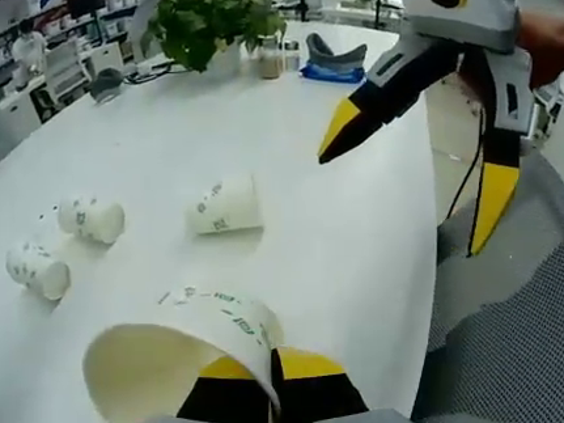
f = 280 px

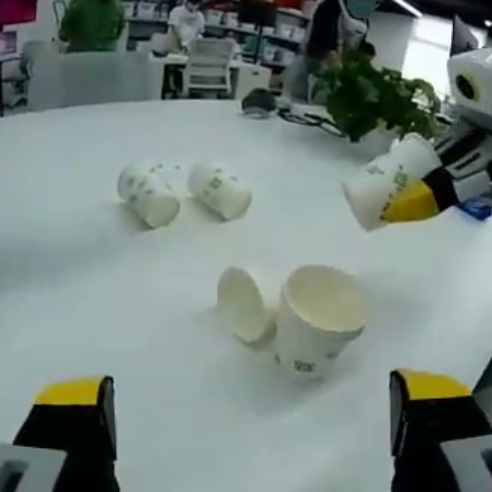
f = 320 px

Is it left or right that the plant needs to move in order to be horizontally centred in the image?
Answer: Left
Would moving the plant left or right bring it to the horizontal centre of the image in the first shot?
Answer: Right
